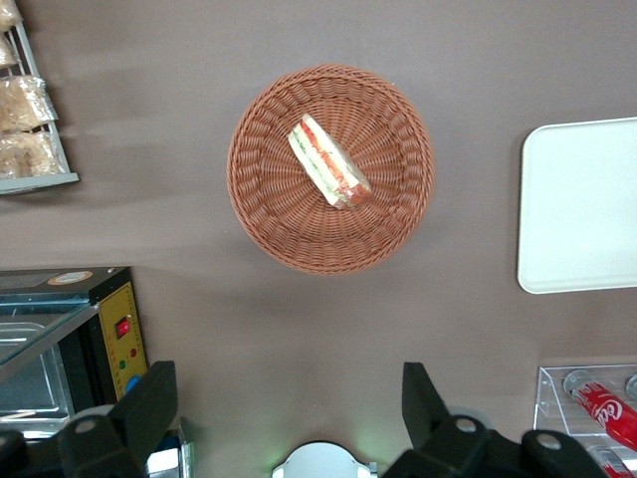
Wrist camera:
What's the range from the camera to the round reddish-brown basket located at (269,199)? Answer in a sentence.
From the viewpoint of this photo, the round reddish-brown basket located at (269,199) is 60.3 cm away.
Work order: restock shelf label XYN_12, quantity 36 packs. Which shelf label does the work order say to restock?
The work order says to restock shelf label XYN_12.
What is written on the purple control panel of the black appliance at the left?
The control panel on that appliance is yellow, not purple.
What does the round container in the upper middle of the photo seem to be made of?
Woven wicker or rattan
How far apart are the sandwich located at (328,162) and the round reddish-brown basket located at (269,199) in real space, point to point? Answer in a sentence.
The real-world distance between the sandwich located at (328,162) and the round reddish-brown basket located at (269,199) is approximately 14.5 cm.
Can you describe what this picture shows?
A gray tabletop seen from above holds a sandwich in a round woven basket, with a white tray, red bottles in a clear holder, a black and yellow oven-like appliance and a rack of wrapped food around it, and dark gripper parts along the bottom edge.
